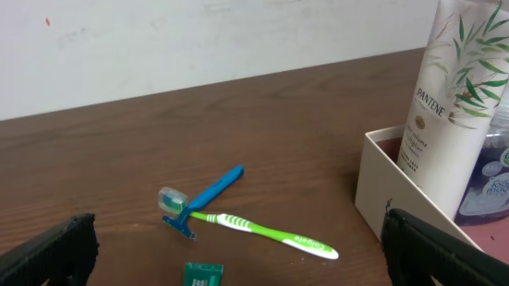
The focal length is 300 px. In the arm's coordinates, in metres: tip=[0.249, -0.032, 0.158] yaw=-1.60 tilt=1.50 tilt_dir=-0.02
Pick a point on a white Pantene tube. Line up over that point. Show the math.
White Pantene tube: pixel (478, 32)
Spot straight below the gripper: below the image
Gap right in the image ≈ 0.146 m
Gap up in the image ≈ 0.111 m
Image right, in the arm's axes = (cos(yaw), sin(yaw)) = (cos(-1.60), sin(-1.60)) = (-0.029, -1.000)
Image up, in the arm's axes = (-sin(yaw), cos(yaw)) = (1.000, -0.029)
Move = gap right · image right + gap up · image up = 0.146 · (-0.029, -1.000) + 0.111 · (1.000, -0.029) = (0.107, -0.149) m
Target = tip + move = (0.249, -0.032) + (0.107, -0.149) = (0.356, -0.181) m
Distance to move = √(0.107² + (-0.149)²) = 0.183 m
Already lined up (within 0.02 m)? 0.183 ≥ 0.02, so no
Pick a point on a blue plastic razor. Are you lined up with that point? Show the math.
Blue plastic razor: pixel (234, 174)
Spot straight below the gripper: below the image
Gap right in the image ≈ -0.013 m
Gap up in the image ≈ 0.215 m
Image right, in the arm's axes = (cos(yaw), sin(yaw)) = (cos(-1.60), sin(-1.60)) = (-0.029, -1.000)
Image up, in the arm's axes = (-sin(yaw), cos(yaw)) = (1.000, -0.029)
Move = gap right · image right + gap up · image up = -0.013 · (-0.029, -1.000) + 0.215 · (1.000, -0.029) = (0.215, 0.007) m
Target = tip + move = (0.249, -0.032) + (0.215, 0.007) = (0.464, -0.025) m
Distance to move = √(0.215² + 0.007²) = 0.215 m
Lined up (within 0.02 m)? 0.215 ≥ 0.02, so no
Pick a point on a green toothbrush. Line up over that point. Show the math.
Green toothbrush: pixel (172, 198)
Spot straight below the gripper: below the image
Gap right in the image ≈ -0.078 m
Gap up in the image ≈ 0.168 m
Image right, in the arm's axes = (cos(yaw), sin(yaw)) = (cos(-1.60), sin(-1.60)) = (-0.029, -1.000)
Image up, in the arm's axes = (-sin(yaw), cos(yaw)) = (1.000, -0.029)
Move = gap right · image right + gap up · image up = -0.078 · (-0.029, -1.000) + 0.168 · (1.000, -0.029) = (0.170, 0.073) m
Target = tip + move = (0.249, -0.032) + (0.170, 0.073) = (0.419, 0.041) m
Distance to move = √(0.170² + 0.073²) = 0.185 m
Already lined up (within 0.02 m)? 0.185 ≥ 0.02, so no
